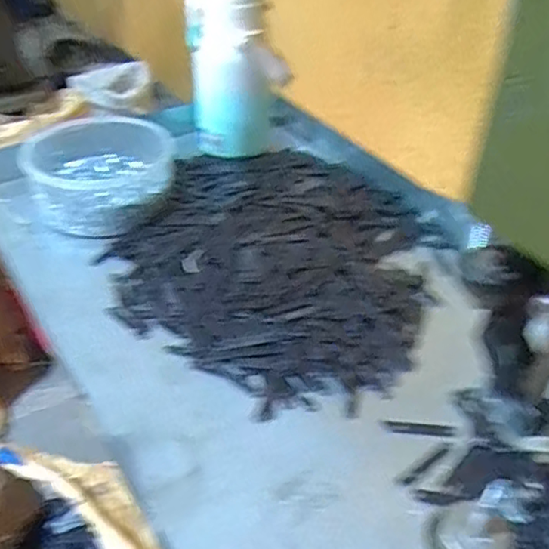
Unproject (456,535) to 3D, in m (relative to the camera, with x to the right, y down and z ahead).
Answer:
(0.111, 0.159, 0.367)

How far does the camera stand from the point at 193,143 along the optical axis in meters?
0.797

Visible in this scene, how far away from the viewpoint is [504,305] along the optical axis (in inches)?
10.65

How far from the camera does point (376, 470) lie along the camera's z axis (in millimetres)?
412

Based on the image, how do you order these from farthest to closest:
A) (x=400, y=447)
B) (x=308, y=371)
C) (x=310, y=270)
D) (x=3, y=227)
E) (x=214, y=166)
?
(x=214, y=166), (x=3, y=227), (x=310, y=270), (x=308, y=371), (x=400, y=447)

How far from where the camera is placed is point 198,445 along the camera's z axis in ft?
1.381

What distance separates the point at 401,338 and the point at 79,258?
32.0 cm

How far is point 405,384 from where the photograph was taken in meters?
0.474

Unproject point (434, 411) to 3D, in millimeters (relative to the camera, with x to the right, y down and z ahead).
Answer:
(120, 103, 453)

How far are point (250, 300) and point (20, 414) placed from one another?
1.194 metres

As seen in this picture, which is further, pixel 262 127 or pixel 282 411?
pixel 262 127

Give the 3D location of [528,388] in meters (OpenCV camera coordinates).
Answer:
(0.121, 0.054, 0.288)

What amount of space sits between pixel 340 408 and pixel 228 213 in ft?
0.880

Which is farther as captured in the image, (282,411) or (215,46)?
(215,46)

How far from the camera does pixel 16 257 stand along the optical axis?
24.02 inches

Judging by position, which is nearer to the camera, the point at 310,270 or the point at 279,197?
the point at 310,270

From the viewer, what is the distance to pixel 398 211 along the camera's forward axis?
667 mm

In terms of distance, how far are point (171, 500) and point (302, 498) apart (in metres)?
0.085

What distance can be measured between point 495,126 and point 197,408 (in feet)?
1.018

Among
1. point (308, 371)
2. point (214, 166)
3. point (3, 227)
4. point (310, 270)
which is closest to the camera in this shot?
point (308, 371)

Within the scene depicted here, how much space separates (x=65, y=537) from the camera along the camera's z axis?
1.227 metres

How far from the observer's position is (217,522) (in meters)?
0.380

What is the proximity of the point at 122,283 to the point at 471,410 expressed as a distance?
32.3cm
